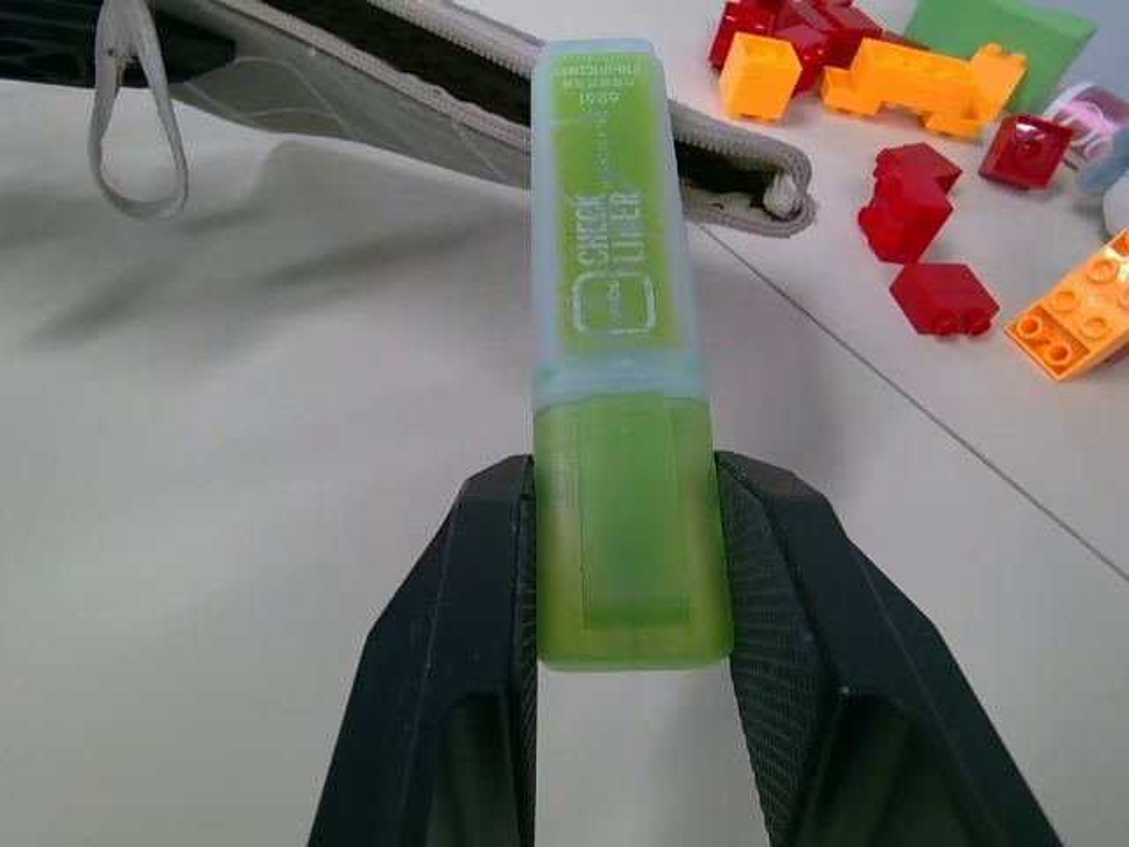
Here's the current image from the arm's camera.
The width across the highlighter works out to 23 millimetres.
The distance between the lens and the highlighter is 97 millimetres.
